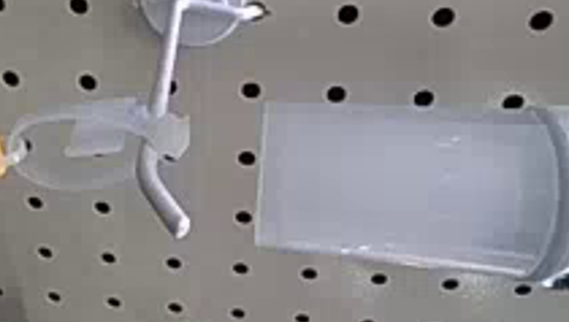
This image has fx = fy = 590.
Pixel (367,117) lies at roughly 4 in from the camera.
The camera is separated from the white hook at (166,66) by 6 in.
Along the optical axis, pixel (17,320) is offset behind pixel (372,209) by 7 in.
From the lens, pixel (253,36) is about 8 in away.
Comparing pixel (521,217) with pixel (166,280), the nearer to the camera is pixel (521,217).
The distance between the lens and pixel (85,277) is 10 in.
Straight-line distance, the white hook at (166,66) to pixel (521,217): 3 in.
